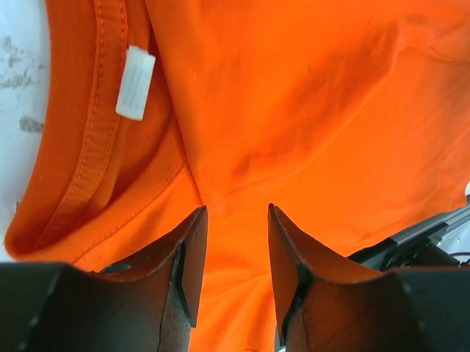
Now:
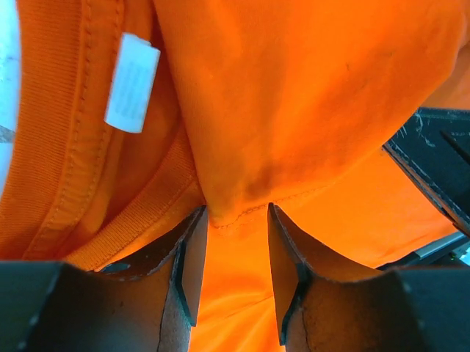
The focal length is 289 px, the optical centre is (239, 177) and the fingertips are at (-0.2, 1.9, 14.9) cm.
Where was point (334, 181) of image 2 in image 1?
[303, 164]
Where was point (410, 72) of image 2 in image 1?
[361, 73]
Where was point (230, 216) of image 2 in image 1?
[217, 196]
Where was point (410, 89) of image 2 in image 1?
[359, 86]
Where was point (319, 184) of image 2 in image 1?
[290, 167]
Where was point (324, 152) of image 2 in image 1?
[294, 140]
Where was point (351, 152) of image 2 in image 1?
[315, 139]
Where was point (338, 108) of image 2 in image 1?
[303, 102]
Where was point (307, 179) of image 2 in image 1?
[280, 163]
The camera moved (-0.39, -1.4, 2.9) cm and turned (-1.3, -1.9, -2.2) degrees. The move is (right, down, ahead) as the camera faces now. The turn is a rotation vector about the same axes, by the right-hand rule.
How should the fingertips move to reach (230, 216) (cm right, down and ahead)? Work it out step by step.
Same point in image 1: (217, 196)
Lens distortion: small
With the camera's turn undone = (217, 196) rotated by (1.3, 1.9, 2.2) degrees = (226, 189)
Disparity in y = 189 - 216 = -27 px
Pixels from centre = 189 - 177 = 12 px
Depth = (focal length × move down - pixels from centre × move ahead) / disparity = (289 × (-1.4) - 12 × 2.9) / (-27) = (-404.6 - 34.8) / (-27) = -439.4 / (-27) = 16.3 cm
Right of the camera = (x - centre x) × depth / focal length = (230 - 239) × 16.3 / 289 = -0.5 cm
Down from the camera = (y - centre y) × depth / focal length = (216 - 177) × 16.3 / 289 = 2.2 cm
From the fingertips = (right, down, depth) - fingertips = (-0.5, 2.2, 16.3) - (-0.2, 1.9, 14.9) = (-0.3, 0.3, 1.4) cm
Between the fingers? maybe
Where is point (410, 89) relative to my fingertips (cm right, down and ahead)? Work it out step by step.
Same point in image 1: (359, 86)
Lens distortion: small
With the camera's turn undone = (359, 86) rotated by (1.3, 1.9, 2.2) degrees = (375, 82)
Disparity in x = 375 - 410 = -35 px
Pixels from centre = 375 - 239 = 136 px
Depth = (focal length × move right - pixels from centre × move ahead) / disparity = (289 × (-0.39) - 136 × 2.9) / (-35) = (-112.71 - 394.4) / (-35) = -507.11 / (-35) = 14.5 cm
Right of the camera ≈ 8.8 cm
Down from the camera ≈ -4.5 cm
From the fingertips = (right, down, depth) - fingertips = (8.8, -4.5, 14.5) - (-0.2, 1.9, 14.9) = (9.0, -6.4, -0.4) cm
Between the fingers? no
